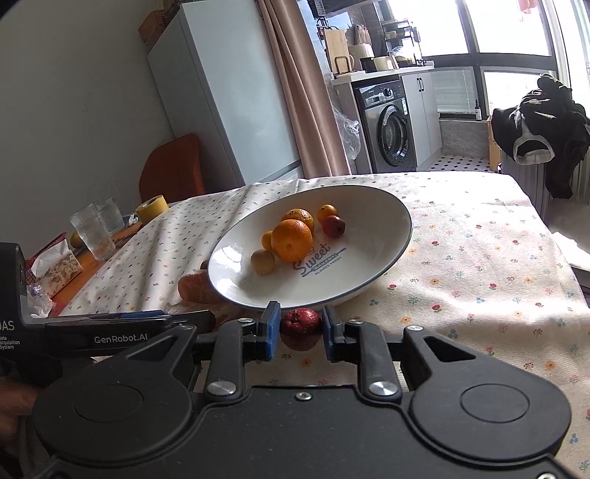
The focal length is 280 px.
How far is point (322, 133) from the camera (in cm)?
123.1
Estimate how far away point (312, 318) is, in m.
0.121
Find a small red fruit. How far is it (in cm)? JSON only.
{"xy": [332, 225], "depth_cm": 29.5}
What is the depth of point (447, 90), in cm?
209.0
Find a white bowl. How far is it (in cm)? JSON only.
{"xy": [336, 270], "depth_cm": 25.9}
